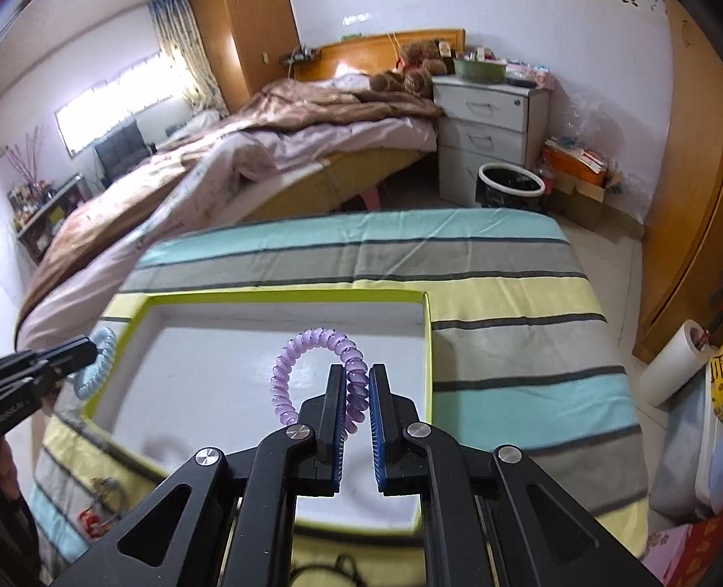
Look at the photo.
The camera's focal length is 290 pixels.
Query: Range to the point at 464,76?
Options: 0.838 meters | 0.489 meters | 0.286 meters
Result: 0.838 meters
Query: Figure out the depth difference between the point at 475,157 and the closer point at 125,423
Options: 0.860 meters | 1.716 meters
Result: 0.860 meters
Query: What distance is the point at 325,382 from the camera at?
Options: 0.335 meters | 0.197 meters
Result: 0.197 meters
Query: Determine whether the point at 235,142 is located at a distance greater than 0.3 meters from the camera.
Options: Yes | No
Result: Yes
Query: Depth to the point at 371,250, please.
Options: 0.098 meters | 0.057 meters | 0.169 meters | 0.290 meters
Result: 0.290 meters
Query: The point at 459,196 closer than 2.8 meters to the lens?
Options: No | Yes
Result: Yes
